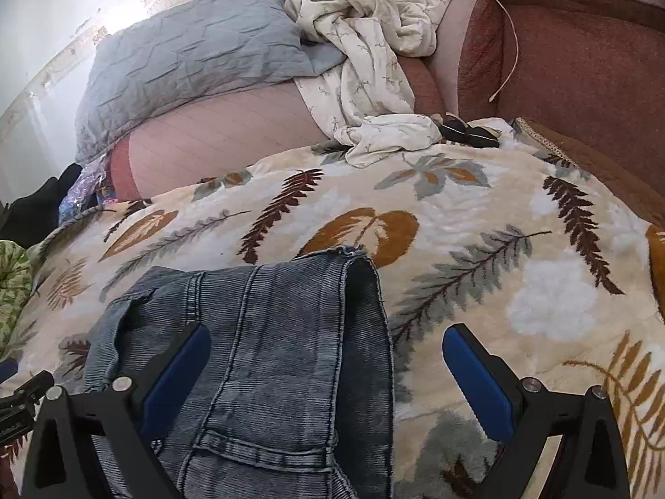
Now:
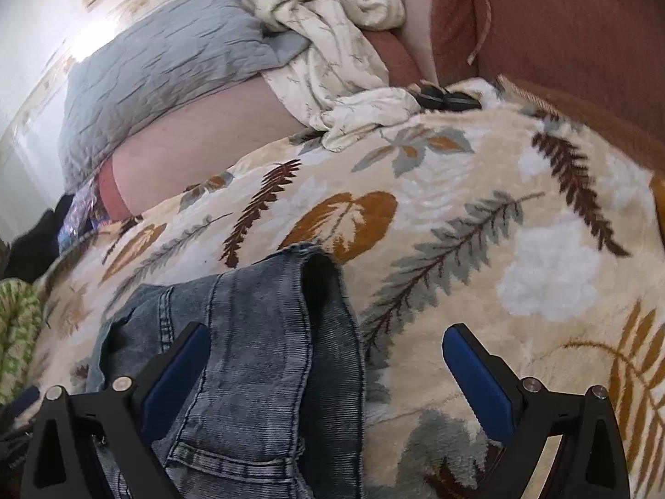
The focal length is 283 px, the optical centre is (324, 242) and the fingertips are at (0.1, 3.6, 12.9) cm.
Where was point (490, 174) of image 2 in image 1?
[505, 209]
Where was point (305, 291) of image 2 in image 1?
[346, 291]
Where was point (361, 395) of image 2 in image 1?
[391, 392]
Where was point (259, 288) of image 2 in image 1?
[298, 284]
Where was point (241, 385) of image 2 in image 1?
[274, 376]
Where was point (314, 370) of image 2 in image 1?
[344, 367]
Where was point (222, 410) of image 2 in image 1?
[257, 399]
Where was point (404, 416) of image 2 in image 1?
[424, 416]
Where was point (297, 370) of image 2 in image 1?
[329, 366]
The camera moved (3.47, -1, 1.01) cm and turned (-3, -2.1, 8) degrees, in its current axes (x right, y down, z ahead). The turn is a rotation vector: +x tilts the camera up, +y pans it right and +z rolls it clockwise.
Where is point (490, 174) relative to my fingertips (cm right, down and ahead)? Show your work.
Match in image 1: (505, 209)
Lens distortion: too large to triangulate
Estimated depth: about 26.4 cm
Right of the camera: about 18.1 cm
Down from the camera: about -7.3 cm
From the fingertips = (right, down, depth) - fingertips = (18.1, -7.3, 26.4) - (0.1, 3.6, 12.9) = (18.0, -10.9, 13.5) cm
Between the fingers? no
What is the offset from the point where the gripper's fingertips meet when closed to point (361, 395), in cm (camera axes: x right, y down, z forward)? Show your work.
Match in image 1: (391, 392)
Lens distortion: too large to triangulate
Estimated depth: about 13.5 cm
Right of the camera: about 2.0 cm
Down from the camera: about 8.2 cm
From the fingertips = (right, down, depth) - fingertips = (2.0, 8.2, 13.5) - (0.1, 3.6, 12.9) = (1.9, 4.6, 0.6) cm
Between the fingers? no
